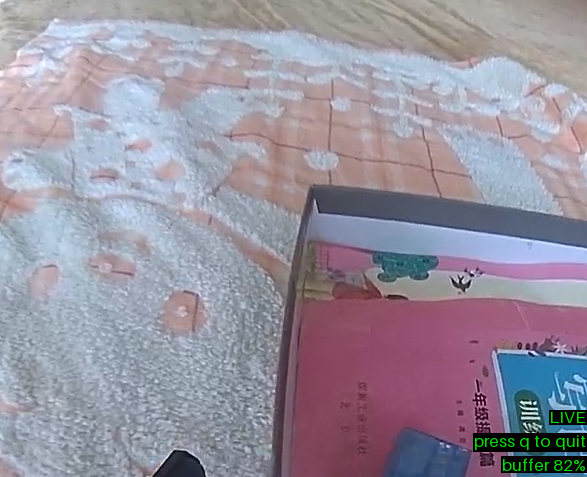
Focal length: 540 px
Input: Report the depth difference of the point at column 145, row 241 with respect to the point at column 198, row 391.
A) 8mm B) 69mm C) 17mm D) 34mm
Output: B)
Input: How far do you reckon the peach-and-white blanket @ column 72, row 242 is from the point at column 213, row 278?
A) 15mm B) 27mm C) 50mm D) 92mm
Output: D)
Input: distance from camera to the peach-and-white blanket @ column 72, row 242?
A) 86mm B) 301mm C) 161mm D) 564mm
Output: B)
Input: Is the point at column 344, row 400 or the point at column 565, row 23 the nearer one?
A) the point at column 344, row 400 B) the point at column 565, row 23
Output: A)
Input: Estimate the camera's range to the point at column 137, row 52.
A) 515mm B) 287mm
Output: A)
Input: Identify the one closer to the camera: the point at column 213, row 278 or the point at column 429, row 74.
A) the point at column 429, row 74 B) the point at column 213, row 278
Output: B)
